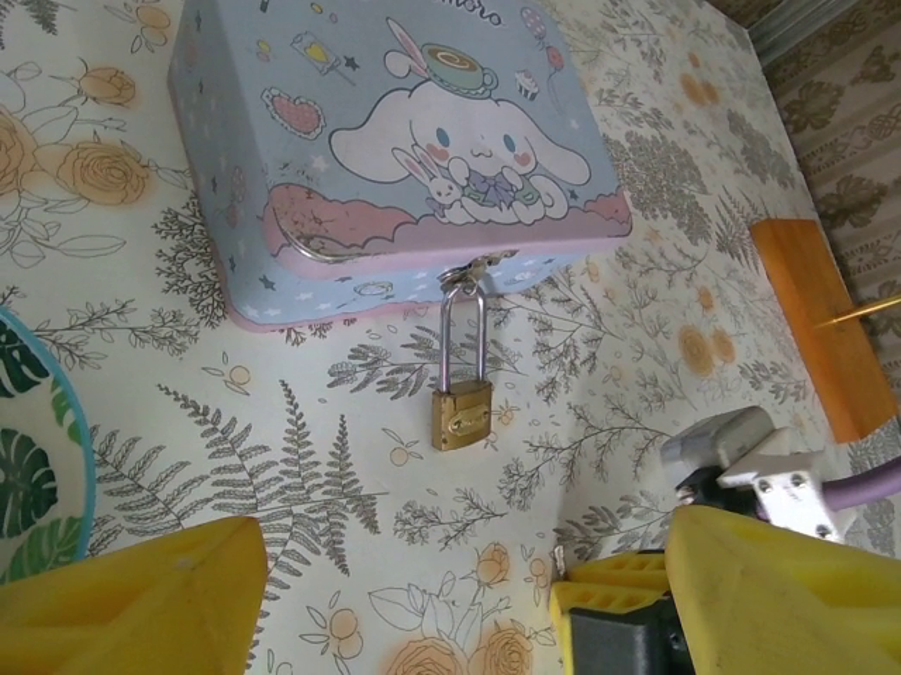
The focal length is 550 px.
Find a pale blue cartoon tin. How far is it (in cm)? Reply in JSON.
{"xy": [380, 144], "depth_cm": 18.6}
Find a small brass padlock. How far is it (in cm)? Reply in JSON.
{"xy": [461, 404], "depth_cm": 23.7}
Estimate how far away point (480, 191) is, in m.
0.206
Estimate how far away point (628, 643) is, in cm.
19.4
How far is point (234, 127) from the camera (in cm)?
17.1
